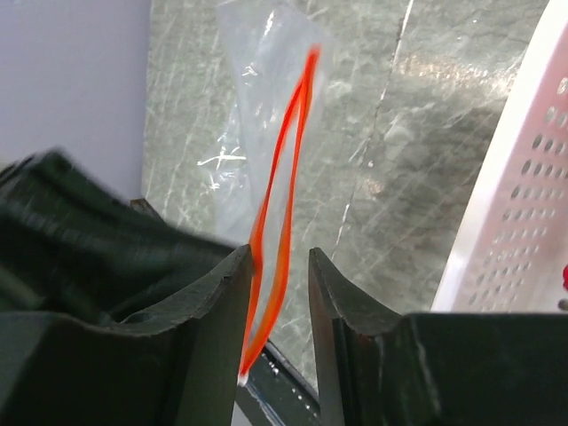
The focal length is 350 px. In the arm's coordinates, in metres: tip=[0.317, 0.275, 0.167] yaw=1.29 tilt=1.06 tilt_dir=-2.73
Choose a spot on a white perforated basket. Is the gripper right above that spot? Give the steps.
White perforated basket: pixel (508, 261)
Where the gripper would land: (449, 216)
Offset right in the picture ≈ 0.054 m
Offset up in the picture ≈ -0.014 m
Picture right, in the arm's axes = (cos(yaw), sin(yaw)) = (cos(1.29), sin(1.29)) = (0.277, 0.961)
Picture up, in the arm's axes = (-sin(yaw), cos(yaw)) = (-0.961, 0.277)
Move = offset right × picture right + offset up × picture up = 0.054 × (0.277, 0.961) + (-0.014) × (-0.961, 0.277) = (0.028, 0.048) m
New position = tip + move = (0.317, 0.275) + (0.028, 0.048) = (0.345, 0.323) m
Length of the move = √(0.028² + 0.048²) = 0.056 m
Lined up (within 0.02 m)? 0.056 ≥ 0.02, so no
